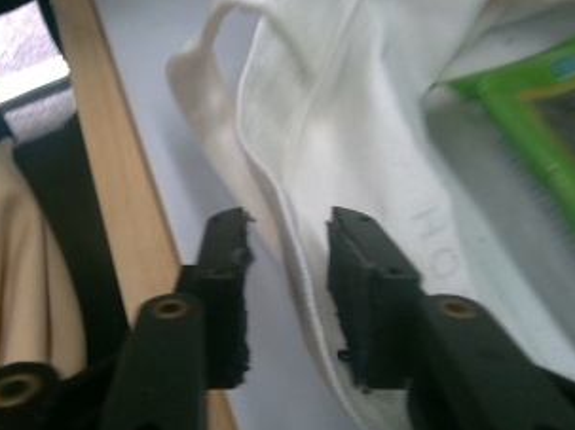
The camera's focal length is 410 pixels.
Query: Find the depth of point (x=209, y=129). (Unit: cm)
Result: 18 centimeters.
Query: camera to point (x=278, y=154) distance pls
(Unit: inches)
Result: 6 inches.
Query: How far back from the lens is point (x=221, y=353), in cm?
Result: 8 centimeters.
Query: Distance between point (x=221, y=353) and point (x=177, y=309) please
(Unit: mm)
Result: 15 millimeters.
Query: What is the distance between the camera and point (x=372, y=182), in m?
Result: 0.14 meters.
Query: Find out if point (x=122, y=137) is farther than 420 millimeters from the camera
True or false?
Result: False.
